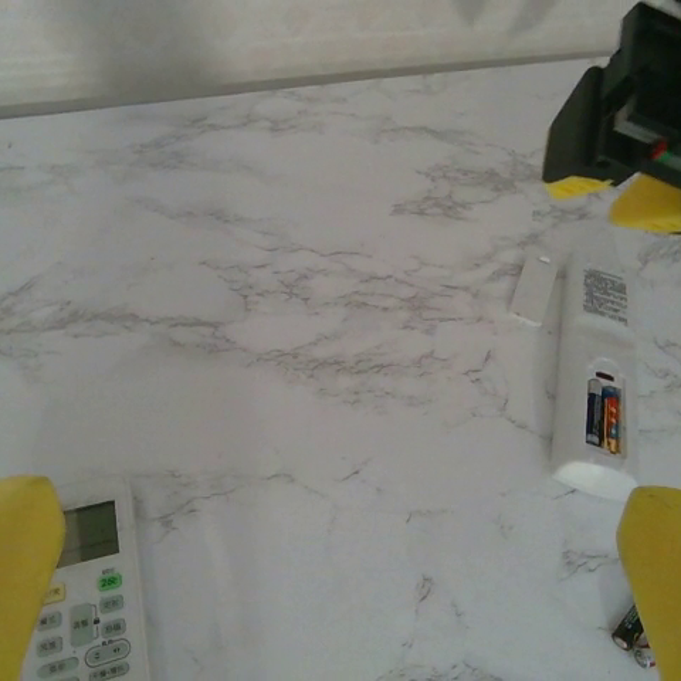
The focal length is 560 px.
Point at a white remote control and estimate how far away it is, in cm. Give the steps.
Pixel: (589, 355)
Endpoints: (558, 366), (636, 366)
Span in the image = 636 - 558 = 78 px
True span ~ 5.2 cm
Distance = focal length * true span / span in the image = 560 * 5.2 / 78 = 37.3 cm
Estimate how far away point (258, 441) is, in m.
0.324
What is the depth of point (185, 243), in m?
0.397
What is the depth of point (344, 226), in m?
0.422
